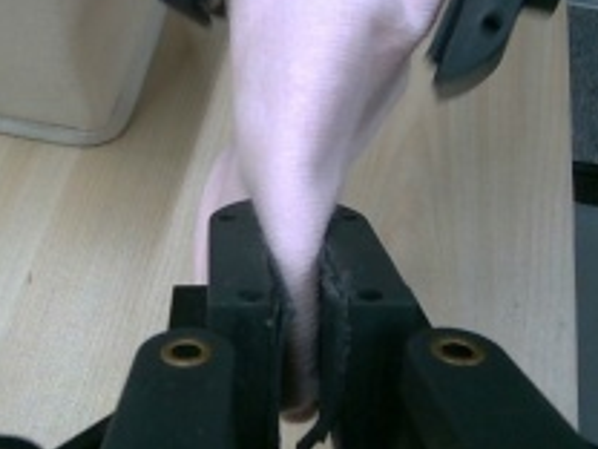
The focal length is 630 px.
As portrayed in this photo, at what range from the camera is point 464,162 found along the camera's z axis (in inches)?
9.96

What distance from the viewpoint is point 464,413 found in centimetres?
6.3

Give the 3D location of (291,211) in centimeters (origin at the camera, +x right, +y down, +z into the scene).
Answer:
(-0.1, -0.2, 9.4)

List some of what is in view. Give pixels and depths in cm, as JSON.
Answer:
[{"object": "pink sock", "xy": [326, 47], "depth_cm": 9.0}]

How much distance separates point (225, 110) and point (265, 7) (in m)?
0.17

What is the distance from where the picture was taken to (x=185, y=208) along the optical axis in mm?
231

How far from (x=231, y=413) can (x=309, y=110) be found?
0.143 feet

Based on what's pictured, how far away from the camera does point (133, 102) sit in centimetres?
24.2

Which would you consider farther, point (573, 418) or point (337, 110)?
point (573, 418)

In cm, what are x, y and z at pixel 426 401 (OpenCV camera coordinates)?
(1.3, 1.9, 6.8)

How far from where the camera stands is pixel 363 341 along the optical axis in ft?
0.27

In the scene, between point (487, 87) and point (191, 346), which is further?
point (487, 87)

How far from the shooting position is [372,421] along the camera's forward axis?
3.28 inches

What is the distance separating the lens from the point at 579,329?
277 mm

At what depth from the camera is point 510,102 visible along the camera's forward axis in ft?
0.88

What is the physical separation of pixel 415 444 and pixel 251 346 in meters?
0.02

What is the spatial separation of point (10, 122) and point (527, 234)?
200mm

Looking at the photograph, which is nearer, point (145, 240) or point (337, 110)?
point (337, 110)
